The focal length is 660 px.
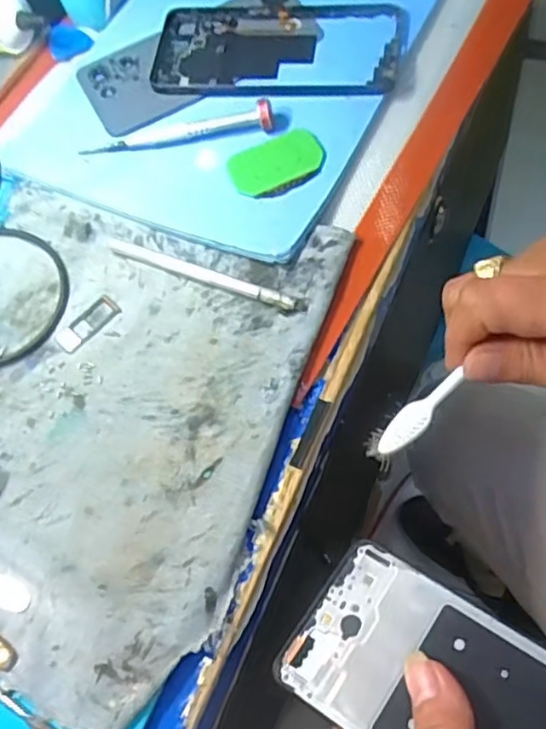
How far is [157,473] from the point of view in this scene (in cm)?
34.4

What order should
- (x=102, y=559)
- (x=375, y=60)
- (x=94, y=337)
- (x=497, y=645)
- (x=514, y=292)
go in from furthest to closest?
(x=375, y=60) → (x=94, y=337) → (x=102, y=559) → (x=514, y=292) → (x=497, y=645)

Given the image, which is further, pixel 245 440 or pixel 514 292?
pixel 245 440

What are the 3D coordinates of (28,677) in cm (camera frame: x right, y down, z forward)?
(-11.4, 14.7, 30.6)

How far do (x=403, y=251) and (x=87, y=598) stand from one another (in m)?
0.258

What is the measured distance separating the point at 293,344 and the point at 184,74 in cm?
21.1

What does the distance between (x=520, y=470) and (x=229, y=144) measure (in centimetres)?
34.3

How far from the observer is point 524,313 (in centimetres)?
27.9

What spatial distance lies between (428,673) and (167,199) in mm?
298

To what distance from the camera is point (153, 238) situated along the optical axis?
1.339 feet

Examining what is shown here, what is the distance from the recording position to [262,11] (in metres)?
0.471

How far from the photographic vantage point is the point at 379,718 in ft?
0.805

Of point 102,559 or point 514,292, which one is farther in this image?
point 102,559

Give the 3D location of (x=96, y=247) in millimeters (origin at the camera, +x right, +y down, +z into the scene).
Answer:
(-104, -67, 413)

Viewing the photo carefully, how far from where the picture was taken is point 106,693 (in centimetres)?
29.7

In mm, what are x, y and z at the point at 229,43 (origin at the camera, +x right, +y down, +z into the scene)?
(-27, -209, 464)

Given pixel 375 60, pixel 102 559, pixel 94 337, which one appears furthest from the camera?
pixel 375 60

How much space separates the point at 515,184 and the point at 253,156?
3.779 ft

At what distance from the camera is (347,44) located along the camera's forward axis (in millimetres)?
452

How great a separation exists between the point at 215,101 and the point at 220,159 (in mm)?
46

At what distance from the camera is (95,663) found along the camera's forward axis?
302 mm

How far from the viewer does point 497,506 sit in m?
0.552
